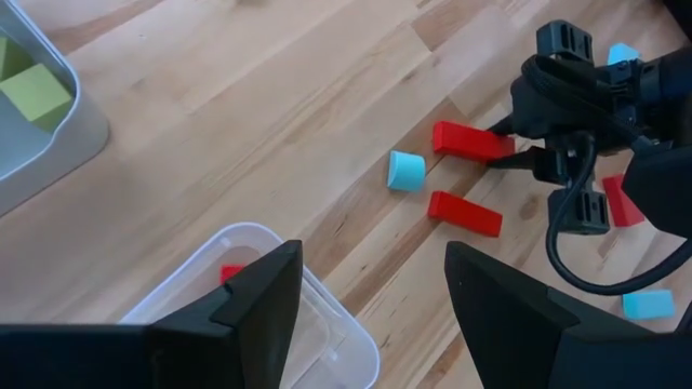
Along where the gripper points, the separation between its tips and the small red rectangular block @ <628, 216> is 0.282 m.
Along where the gripper points, the separation between its tips and the green block @ <39, 96> is 0.140 m.
In the photo, the small red rectangular block @ <628, 216> is found to the right of the gripper.
Before approaching the green block @ <39, 96>, the arm must first move 0.214 m left and 0.040 m up.
